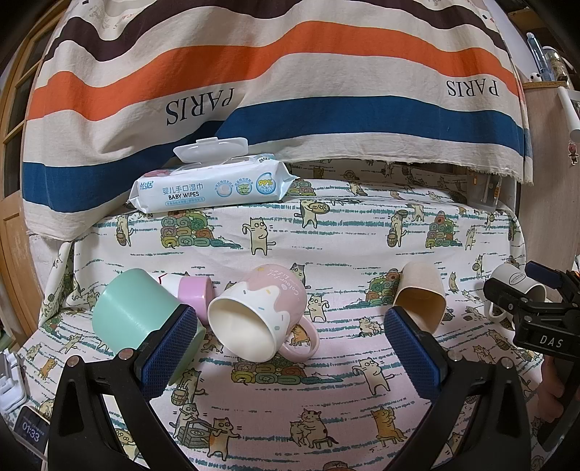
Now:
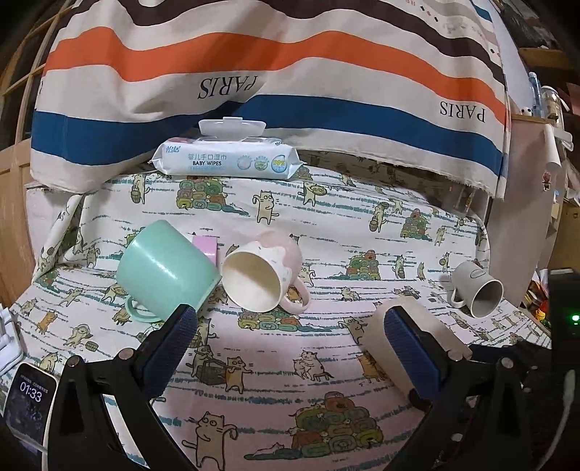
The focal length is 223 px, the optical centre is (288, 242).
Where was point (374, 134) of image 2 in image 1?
[378, 130]
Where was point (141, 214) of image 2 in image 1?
[130, 257]
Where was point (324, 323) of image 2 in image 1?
[334, 371]
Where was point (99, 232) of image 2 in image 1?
[96, 276]
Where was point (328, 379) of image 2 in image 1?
[331, 446]
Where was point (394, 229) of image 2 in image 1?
[418, 240]
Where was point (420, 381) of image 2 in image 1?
on the gripper
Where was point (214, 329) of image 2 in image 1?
[202, 384]
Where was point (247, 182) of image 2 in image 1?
[233, 211]
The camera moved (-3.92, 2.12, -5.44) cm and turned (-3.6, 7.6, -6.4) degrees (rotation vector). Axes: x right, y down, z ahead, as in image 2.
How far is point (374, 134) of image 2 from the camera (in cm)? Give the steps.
Same point in image 1: (378, 130)
Lens distortion: too large to triangulate
Depth by eye ~ 36.0 cm
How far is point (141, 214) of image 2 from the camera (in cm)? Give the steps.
Same point in image 1: (130, 257)
Lens distortion: too large to triangulate
Depth by eye ~ 28.9 cm
